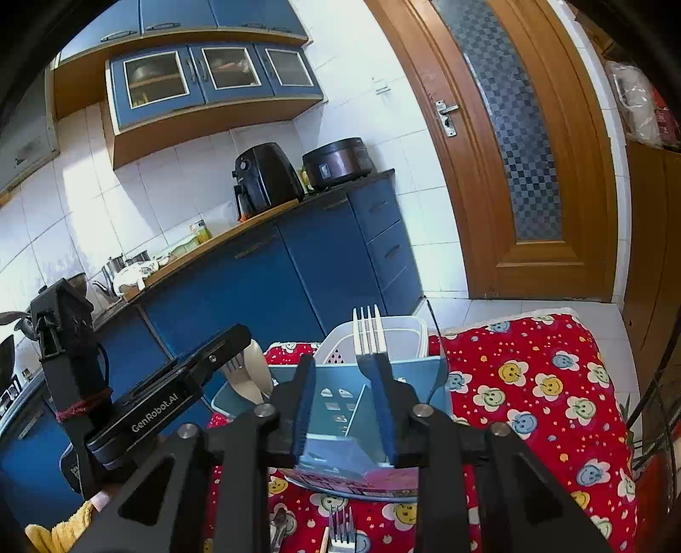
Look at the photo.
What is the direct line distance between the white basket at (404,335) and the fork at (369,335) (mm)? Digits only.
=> 150
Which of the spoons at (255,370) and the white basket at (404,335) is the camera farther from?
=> white basket
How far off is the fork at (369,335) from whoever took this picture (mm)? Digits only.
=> 180
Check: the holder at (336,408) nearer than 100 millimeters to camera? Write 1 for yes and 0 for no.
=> 0
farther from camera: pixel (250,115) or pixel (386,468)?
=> pixel (250,115)
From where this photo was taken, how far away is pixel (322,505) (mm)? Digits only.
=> 191
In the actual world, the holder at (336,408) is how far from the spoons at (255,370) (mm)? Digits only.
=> 81
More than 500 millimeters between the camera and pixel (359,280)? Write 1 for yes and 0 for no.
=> 1
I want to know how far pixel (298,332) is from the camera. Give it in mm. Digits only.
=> 843
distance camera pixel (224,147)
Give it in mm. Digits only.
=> 1072
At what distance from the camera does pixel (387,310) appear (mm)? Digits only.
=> 1250
